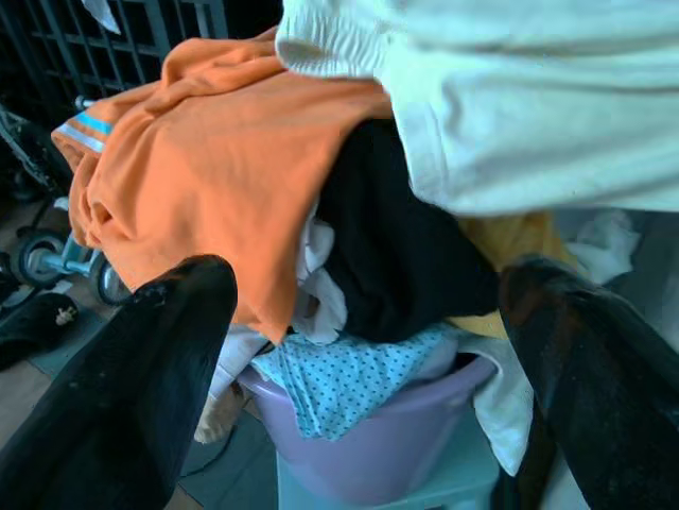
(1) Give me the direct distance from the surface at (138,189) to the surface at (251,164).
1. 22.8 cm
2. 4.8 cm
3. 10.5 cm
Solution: 3. 10.5 cm
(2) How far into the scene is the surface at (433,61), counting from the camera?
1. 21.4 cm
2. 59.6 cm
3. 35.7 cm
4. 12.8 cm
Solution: 1. 21.4 cm
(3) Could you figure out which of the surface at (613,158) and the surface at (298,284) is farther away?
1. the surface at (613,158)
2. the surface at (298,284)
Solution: 2. the surface at (298,284)
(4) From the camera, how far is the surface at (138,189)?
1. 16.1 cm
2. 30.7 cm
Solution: 2. 30.7 cm
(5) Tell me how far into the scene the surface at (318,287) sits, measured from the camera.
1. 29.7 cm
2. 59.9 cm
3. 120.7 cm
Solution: 1. 29.7 cm
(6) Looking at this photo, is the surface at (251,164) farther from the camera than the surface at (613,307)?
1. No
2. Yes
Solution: 2. Yes
